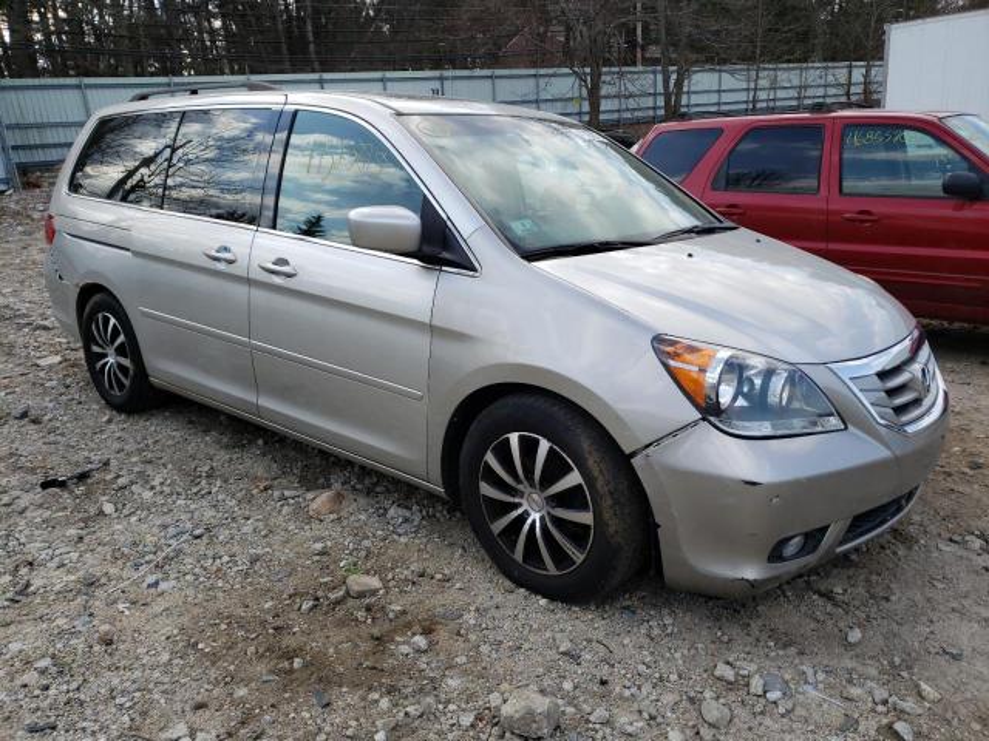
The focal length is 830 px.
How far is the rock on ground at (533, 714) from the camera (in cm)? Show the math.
Edge pixels: (499, 713), (560, 713)
Physical size ≈ 17.3 cm
Size in pixels = 560 − 499 = 61 px
Depth = focal length × physical size / size in pixels = 830 × 17.3 / 61 = 235.4 cm
